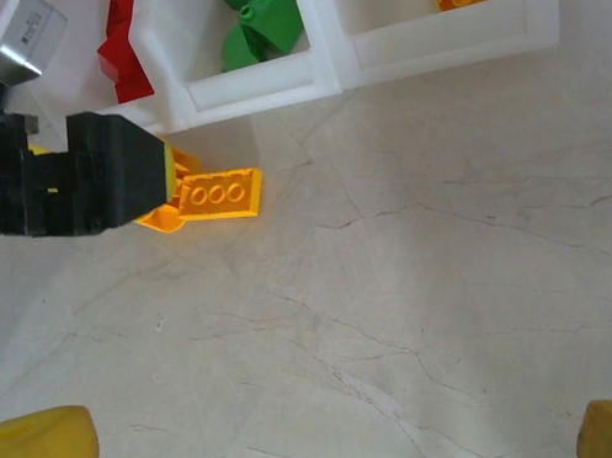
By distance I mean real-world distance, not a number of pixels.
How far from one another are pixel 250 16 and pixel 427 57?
13.8cm

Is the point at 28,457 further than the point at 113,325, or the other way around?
the point at 113,325

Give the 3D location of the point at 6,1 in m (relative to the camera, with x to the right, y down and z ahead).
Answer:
(-0.153, -0.116, 0.258)

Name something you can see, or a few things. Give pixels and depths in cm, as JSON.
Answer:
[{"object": "orange lego plate", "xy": [218, 192], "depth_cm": 34.6}]

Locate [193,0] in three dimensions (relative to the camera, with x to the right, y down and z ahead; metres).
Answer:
(-0.077, -0.159, 0.345)

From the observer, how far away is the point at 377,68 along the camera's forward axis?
0.279m

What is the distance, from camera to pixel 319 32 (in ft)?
0.912

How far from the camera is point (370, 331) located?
0.908 ft

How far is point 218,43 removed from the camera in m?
0.364

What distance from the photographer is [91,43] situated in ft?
1.364

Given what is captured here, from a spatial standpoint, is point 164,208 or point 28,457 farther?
point 164,208

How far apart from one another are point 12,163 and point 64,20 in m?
0.099

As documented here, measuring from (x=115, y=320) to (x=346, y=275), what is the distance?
195 mm

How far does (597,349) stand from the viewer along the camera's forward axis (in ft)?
0.724

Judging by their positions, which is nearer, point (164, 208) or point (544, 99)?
point (544, 99)

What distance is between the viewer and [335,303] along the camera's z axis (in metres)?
0.292

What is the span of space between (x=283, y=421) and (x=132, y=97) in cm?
27.4

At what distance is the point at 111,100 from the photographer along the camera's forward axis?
42.5cm
